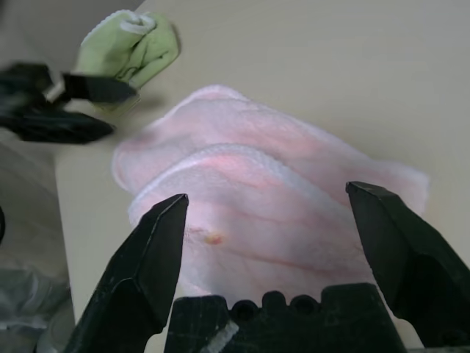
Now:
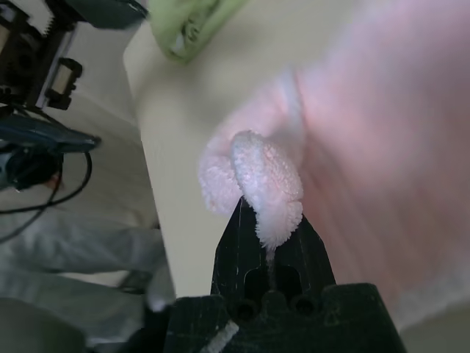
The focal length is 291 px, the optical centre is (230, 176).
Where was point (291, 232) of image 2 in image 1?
on the gripper
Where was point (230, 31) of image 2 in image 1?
[153, 88]
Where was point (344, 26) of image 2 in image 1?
[238, 94]
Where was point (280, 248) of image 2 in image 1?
on the gripper
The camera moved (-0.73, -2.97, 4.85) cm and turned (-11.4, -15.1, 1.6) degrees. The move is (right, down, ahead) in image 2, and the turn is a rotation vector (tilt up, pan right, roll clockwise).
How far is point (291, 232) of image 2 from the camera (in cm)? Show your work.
Match in image 1: it moves with the camera, so can't triangulate
Estimated depth: about 10.0 cm
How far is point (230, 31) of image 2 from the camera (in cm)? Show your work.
Match in image 1: (153, 88)
Lens distortion: small
Without the rotation = (153, 88) rotated by (11.4, 15.1, -1.6) degrees = (225, 26)
Parallax in x = 225 - 230 = -5 px, too small to triangulate
Estimated depth: about 33.1 cm
